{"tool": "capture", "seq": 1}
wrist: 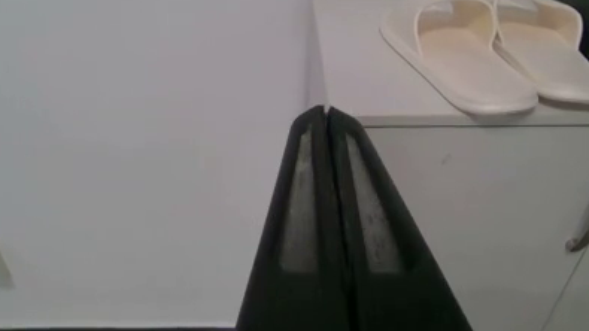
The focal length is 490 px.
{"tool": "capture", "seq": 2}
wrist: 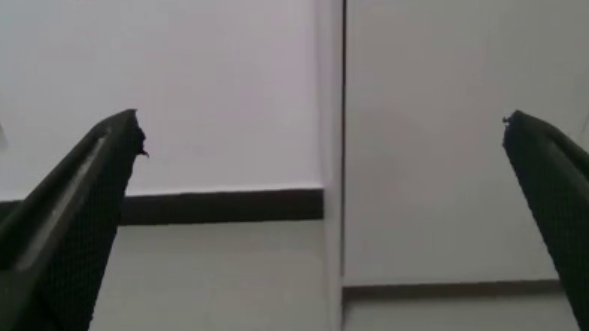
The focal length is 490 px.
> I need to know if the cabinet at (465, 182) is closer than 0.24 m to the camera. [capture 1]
No.
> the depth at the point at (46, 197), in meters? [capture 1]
0.598
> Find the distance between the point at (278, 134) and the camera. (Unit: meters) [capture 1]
0.559
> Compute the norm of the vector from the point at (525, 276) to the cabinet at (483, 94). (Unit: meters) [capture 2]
0.235
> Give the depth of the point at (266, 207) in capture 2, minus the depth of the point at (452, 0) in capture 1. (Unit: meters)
0.354
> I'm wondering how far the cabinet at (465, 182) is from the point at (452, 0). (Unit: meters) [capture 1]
0.127
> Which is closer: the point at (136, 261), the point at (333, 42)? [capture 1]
point at (333, 42)
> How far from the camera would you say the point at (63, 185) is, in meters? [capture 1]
0.588
